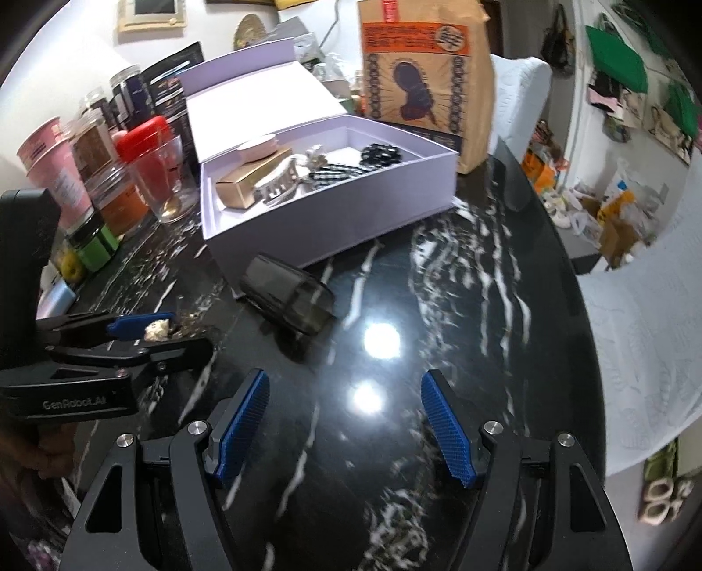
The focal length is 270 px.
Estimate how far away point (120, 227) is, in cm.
30.2
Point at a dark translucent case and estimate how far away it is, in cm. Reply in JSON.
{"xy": [289, 294], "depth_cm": 13.5}
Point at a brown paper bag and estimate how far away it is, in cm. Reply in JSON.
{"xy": [420, 79], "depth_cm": 22.8}
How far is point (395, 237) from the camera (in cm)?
22.1
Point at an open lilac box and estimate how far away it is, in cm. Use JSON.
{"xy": [333, 219], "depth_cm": 19.4}
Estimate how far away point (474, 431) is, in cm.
7.3
